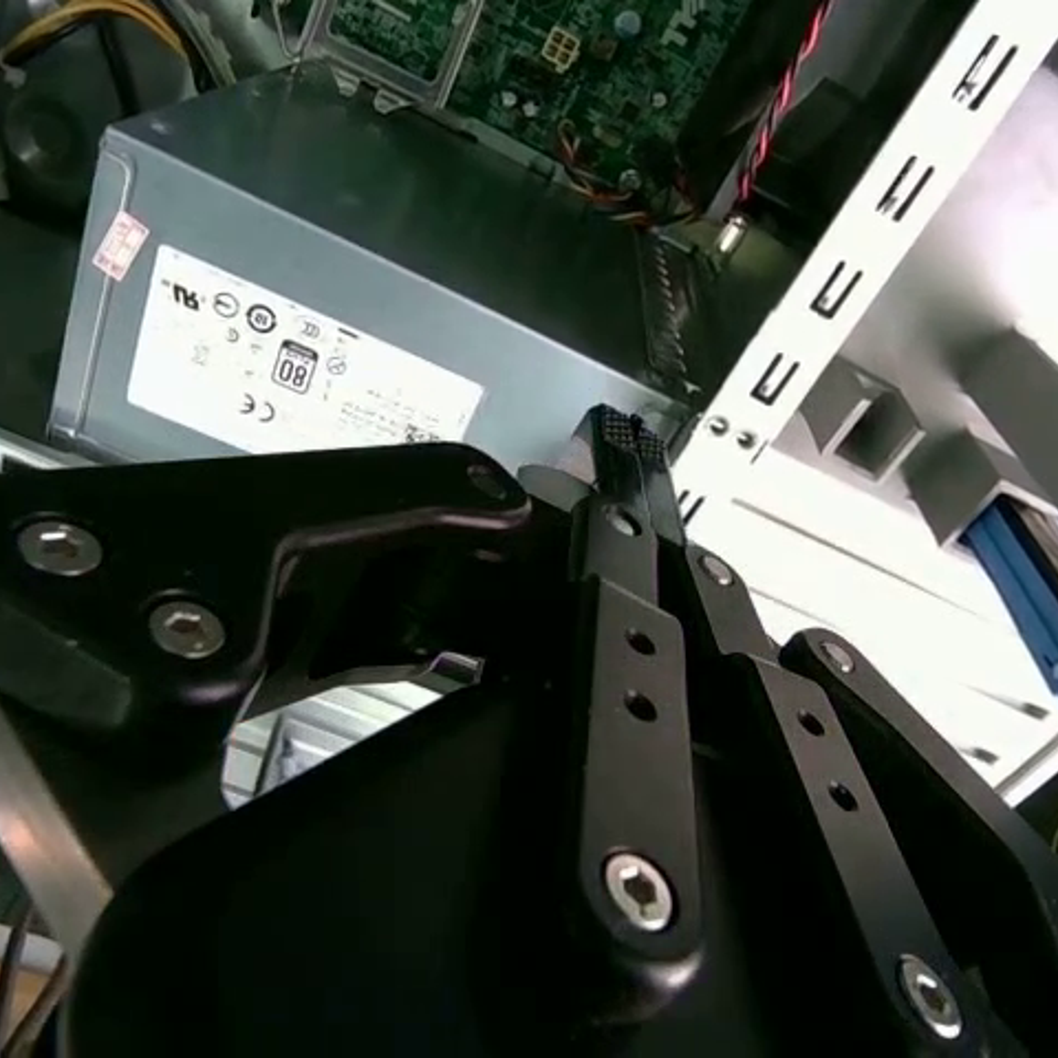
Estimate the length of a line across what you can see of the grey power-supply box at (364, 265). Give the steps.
Physical span ≈ 16.3 cm
Endpoints: (82, 261), (653, 270)
Span in the image = √((653 - 82)² + (270 - 261)²) = 571 px
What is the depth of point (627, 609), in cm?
9.9
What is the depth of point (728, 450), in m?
0.20
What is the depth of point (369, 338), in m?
0.20
